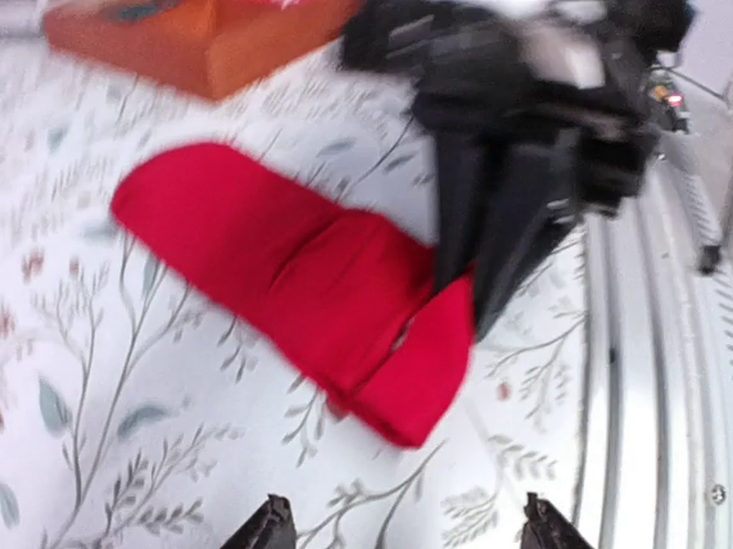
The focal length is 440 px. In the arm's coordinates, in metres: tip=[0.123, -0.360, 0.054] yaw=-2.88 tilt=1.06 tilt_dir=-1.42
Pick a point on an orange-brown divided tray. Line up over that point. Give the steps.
Orange-brown divided tray: at (208, 46)
Where the gripper would land: (376, 535)
Error right in the picture ≈ -0.123 m
Error up in the picture ≈ 0.244 m
Picture right, in the arm's axes = (cos(yaw), sin(yaw)) = (cos(-2.88), sin(-2.88)) = (-0.966, -0.259)
Picture up, in the arm's axes = (-sin(yaw), cos(yaw)) = (0.259, -0.966)
Move = error right × picture right + error up × picture up = -0.123 × (-0.966, -0.259) + 0.244 × (0.259, -0.966) = (0.182, -0.204) m
Target = tip + move = (0.123, -0.360) + (0.182, -0.204) = (0.305, -0.564) m
Length of the move = √(0.182² + (-0.204)²) = 0.273 m
Lined up before moving (within 0.02 m)? 0.273 ≥ 0.02, so no
